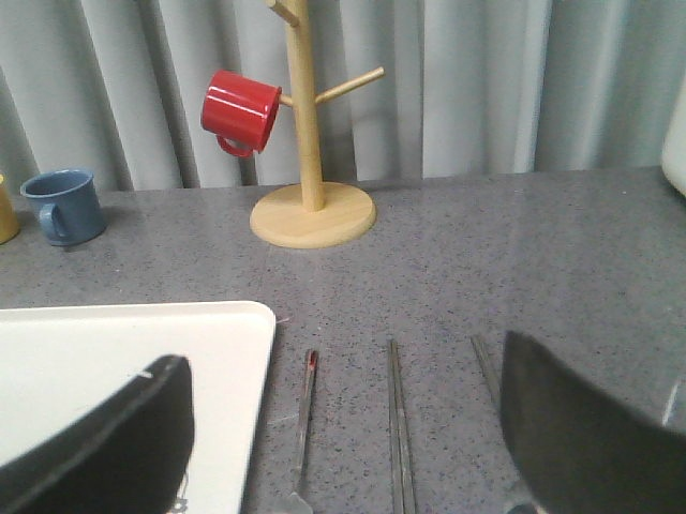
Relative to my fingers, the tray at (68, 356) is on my left.
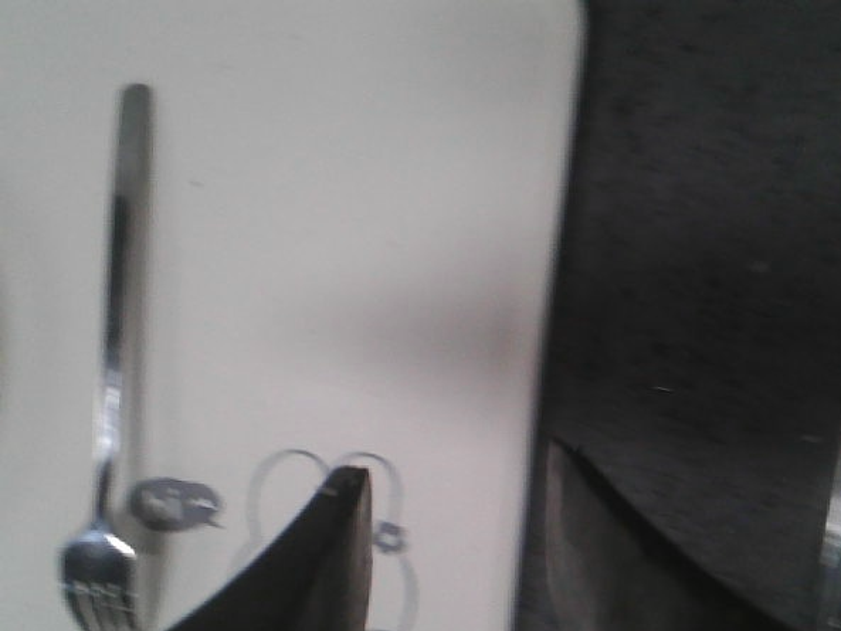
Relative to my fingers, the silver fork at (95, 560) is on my left.
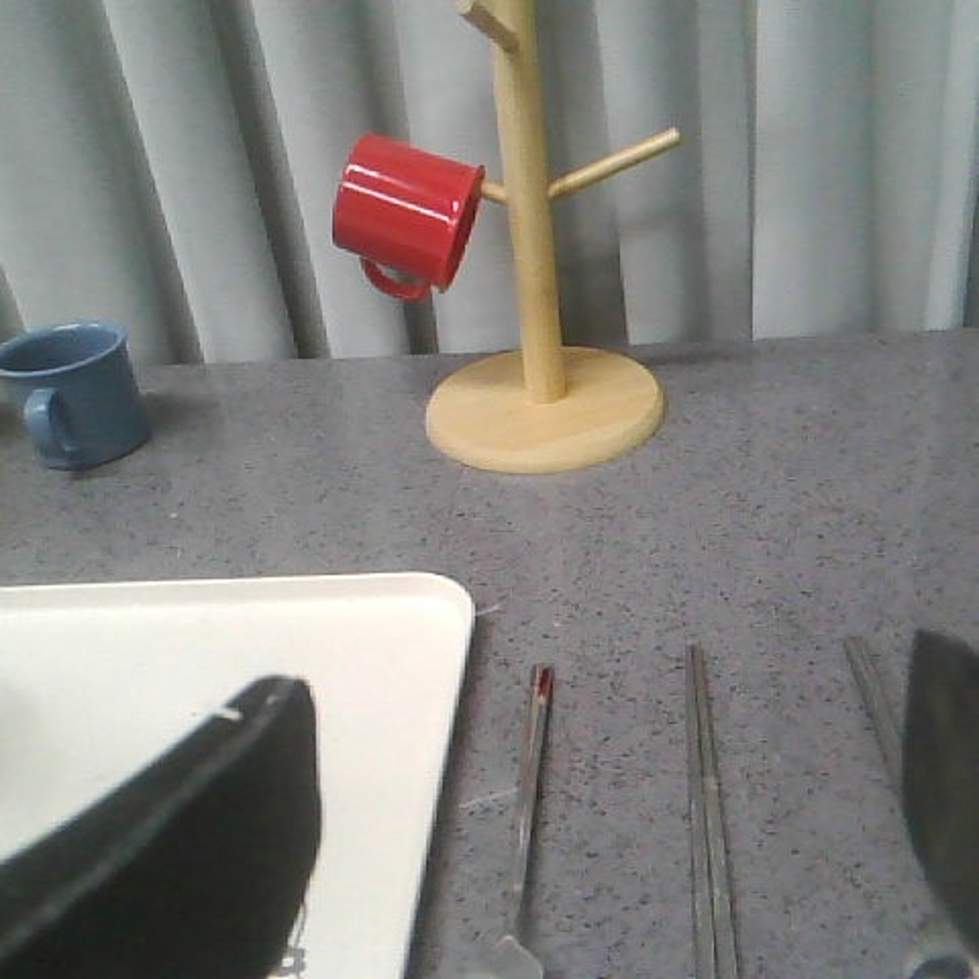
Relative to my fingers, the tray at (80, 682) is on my left.
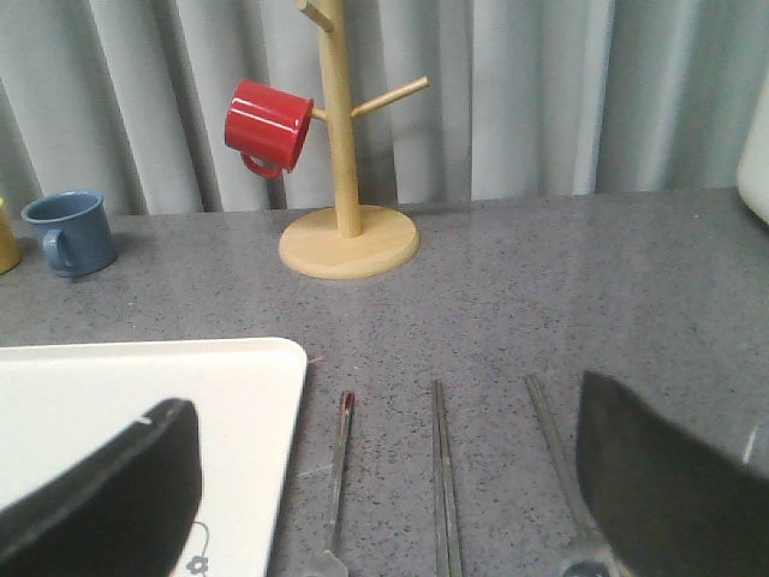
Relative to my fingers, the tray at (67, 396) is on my left.
